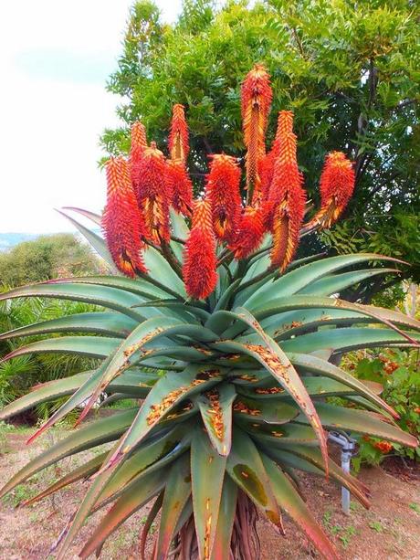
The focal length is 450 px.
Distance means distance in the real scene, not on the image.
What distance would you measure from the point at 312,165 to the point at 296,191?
2390mm

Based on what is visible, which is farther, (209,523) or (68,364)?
(68,364)

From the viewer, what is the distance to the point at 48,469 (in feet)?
11.3

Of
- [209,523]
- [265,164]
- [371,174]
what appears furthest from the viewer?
[371,174]

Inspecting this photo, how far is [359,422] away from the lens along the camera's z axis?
5.08ft

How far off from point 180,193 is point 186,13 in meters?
3.67

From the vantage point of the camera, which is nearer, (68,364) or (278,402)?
(278,402)

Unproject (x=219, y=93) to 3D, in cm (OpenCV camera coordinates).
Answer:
(7, -143, 344)

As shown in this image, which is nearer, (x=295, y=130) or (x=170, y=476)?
(x=170, y=476)

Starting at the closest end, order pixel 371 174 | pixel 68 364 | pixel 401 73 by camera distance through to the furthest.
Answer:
pixel 401 73 < pixel 371 174 < pixel 68 364

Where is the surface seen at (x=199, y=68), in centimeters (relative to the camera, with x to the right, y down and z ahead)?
(-8, -154, 327)

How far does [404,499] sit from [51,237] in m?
26.0

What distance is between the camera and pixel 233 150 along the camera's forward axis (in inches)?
137

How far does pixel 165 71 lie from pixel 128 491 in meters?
2.99

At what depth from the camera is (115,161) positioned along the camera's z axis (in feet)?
3.83

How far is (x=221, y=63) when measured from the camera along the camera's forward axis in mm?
3340

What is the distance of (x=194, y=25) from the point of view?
14.1 feet

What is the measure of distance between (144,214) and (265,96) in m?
0.64

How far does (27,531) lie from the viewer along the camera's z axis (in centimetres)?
271

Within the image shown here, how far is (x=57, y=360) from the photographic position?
18.8 ft

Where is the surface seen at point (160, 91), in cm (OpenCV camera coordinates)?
(-38, -144, 344)

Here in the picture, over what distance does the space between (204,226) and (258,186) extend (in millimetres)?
513

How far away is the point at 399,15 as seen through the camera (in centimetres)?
283
